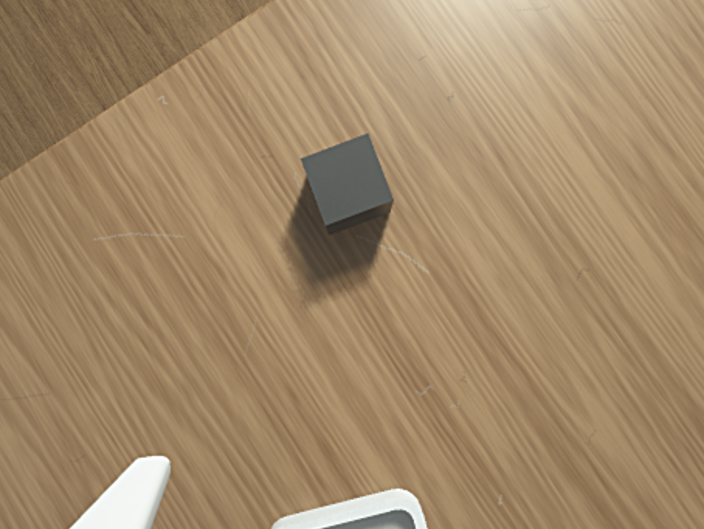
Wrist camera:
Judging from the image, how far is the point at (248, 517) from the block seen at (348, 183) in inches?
Around 4.9 inches.
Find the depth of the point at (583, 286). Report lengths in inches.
Around 9.4 inches.
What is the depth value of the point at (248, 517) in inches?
Around 9.2 inches.
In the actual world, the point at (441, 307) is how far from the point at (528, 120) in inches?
Around 3.0 inches.
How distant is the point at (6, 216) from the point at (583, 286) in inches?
Around 8.6 inches.
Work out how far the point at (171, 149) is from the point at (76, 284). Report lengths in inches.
Around 2.5 inches.
